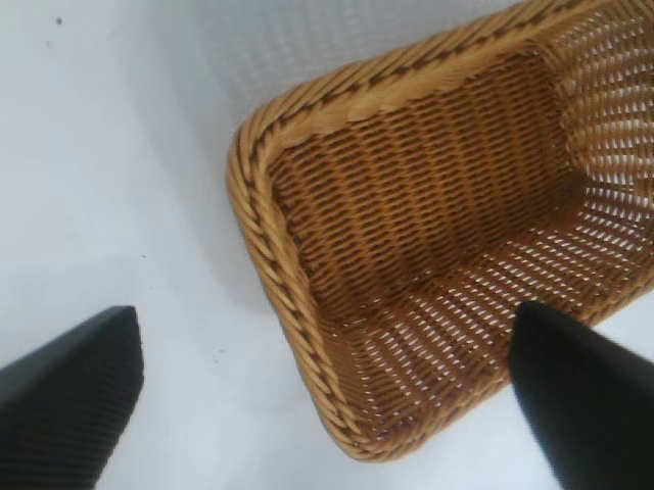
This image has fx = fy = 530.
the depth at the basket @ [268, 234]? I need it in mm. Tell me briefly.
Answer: The depth is 214 millimetres.
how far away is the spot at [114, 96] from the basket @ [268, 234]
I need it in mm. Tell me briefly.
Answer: About 120 millimetres, straight-line.
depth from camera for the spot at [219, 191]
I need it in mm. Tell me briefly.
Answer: Looks like 296 millimetres.
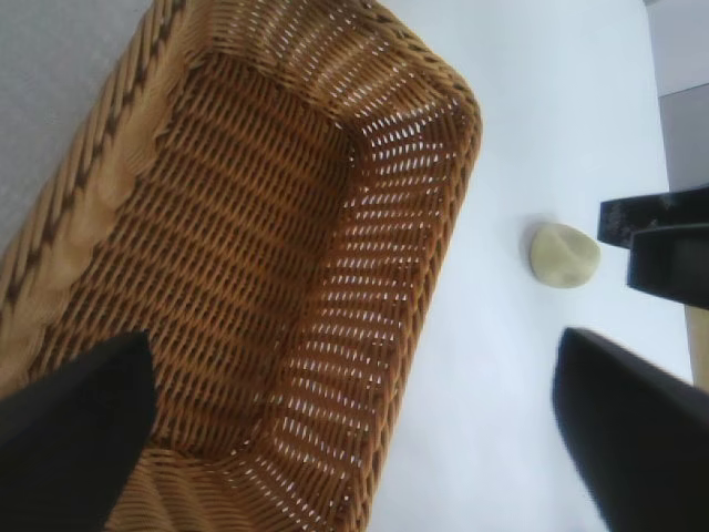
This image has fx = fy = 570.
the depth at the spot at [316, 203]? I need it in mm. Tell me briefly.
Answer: The depth is 356 millimetres.
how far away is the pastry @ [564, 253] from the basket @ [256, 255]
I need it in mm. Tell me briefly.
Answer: About 288 millimetres, straight-line.
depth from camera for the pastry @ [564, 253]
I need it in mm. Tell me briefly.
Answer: Looks like 496 millimetres.
